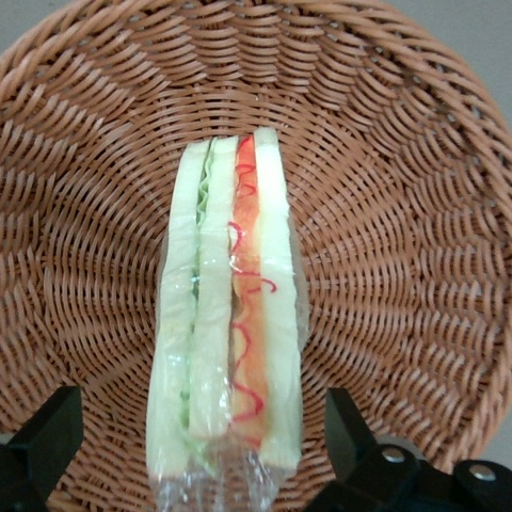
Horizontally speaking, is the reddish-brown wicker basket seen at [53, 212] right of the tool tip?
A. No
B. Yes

A

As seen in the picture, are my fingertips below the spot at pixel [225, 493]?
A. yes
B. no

B

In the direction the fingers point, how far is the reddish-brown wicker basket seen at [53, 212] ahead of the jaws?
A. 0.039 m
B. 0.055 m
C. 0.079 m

C

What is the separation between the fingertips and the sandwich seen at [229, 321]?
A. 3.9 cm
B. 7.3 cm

A

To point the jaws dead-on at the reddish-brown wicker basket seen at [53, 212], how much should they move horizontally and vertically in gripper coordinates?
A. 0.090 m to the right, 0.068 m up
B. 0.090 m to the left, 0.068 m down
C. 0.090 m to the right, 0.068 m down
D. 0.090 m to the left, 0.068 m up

D

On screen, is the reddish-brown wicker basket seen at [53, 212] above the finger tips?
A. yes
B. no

A

